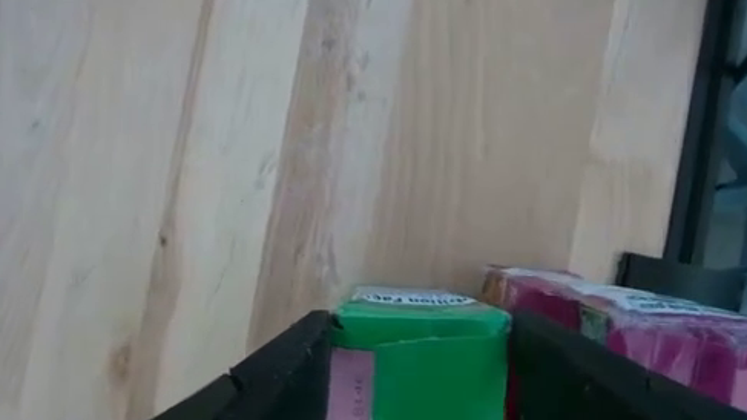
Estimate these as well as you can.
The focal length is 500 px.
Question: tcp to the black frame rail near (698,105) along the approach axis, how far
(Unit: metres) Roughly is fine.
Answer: 0.15

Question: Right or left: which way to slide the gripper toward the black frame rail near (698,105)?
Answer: right

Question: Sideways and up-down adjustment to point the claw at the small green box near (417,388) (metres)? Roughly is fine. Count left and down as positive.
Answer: [+0.00, +0.01]

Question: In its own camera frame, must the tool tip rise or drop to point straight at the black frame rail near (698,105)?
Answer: up

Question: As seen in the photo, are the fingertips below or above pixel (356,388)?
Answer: above

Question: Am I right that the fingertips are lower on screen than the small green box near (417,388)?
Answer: no

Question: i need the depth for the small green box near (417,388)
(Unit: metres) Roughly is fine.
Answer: 0.10

